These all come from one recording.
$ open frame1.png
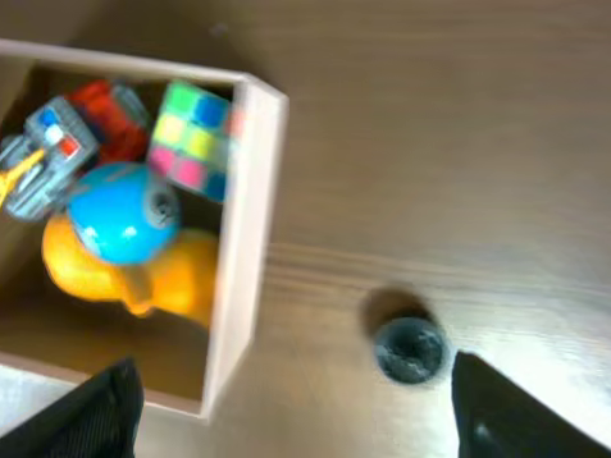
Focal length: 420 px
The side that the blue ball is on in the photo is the left.
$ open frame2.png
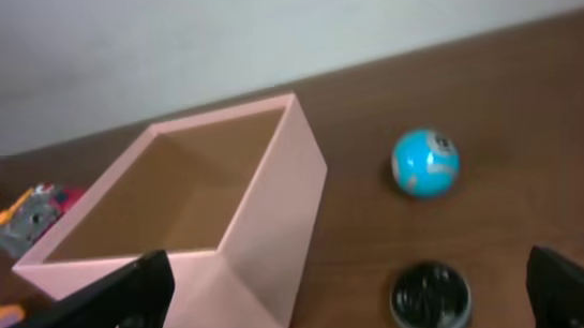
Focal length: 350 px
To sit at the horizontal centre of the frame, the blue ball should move left.
